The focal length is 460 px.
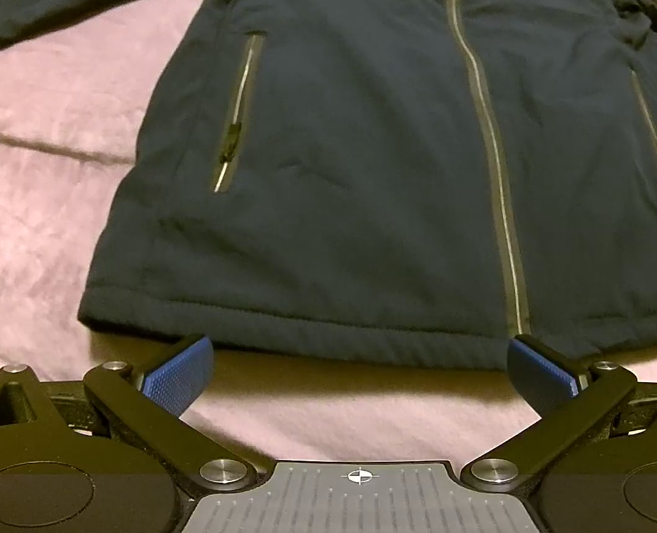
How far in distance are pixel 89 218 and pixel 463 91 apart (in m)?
0.292

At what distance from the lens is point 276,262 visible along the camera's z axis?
24.8 centimetres

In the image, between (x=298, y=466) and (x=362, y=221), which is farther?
(x=362, y=221)

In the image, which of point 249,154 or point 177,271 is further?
point 249,154

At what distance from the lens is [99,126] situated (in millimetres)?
311

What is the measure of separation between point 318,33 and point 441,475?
0.358 meters

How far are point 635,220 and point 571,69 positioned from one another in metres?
0.158

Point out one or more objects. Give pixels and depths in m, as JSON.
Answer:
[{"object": "pink bed cover", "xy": [19, 164], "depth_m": 0.292}, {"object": "dark navy zip-up jacket", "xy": [388, 116], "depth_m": 0.302}]

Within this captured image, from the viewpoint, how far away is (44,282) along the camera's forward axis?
0.866 feet

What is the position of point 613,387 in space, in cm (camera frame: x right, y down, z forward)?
(6.0, 2.7, 8.1)

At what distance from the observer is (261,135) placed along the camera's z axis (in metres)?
0.290

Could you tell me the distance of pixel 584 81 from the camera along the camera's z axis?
33.3 cm

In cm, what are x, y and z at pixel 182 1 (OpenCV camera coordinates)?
(-15.6, -26.8, 39.5)

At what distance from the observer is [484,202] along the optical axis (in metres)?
0.282

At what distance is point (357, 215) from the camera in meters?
0.265

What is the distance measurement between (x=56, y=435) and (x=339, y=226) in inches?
8.23

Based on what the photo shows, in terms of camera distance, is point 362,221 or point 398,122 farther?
point 398,122

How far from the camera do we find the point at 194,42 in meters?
0.318
